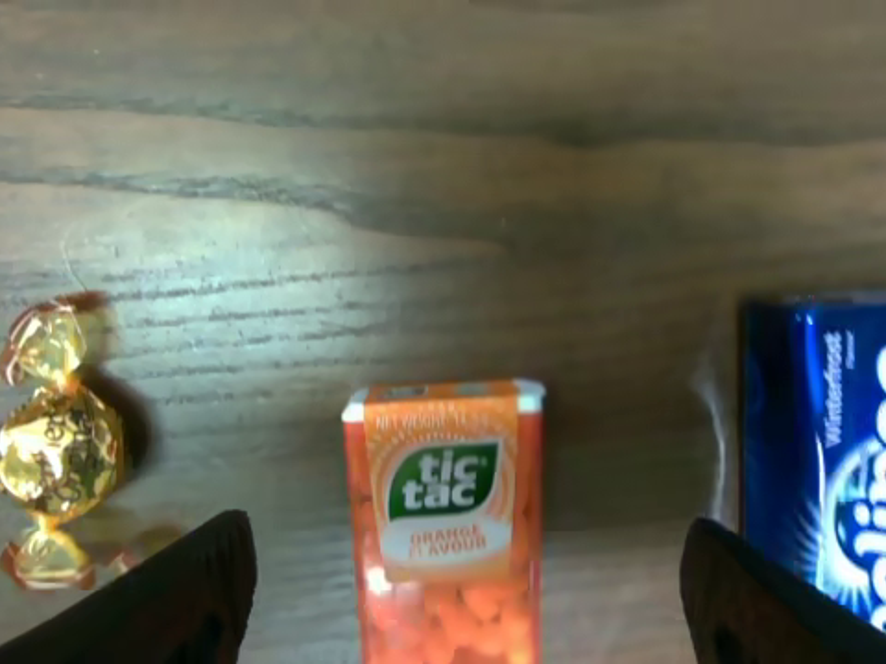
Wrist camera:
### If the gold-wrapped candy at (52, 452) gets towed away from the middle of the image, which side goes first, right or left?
Left

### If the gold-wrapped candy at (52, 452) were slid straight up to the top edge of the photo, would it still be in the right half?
No

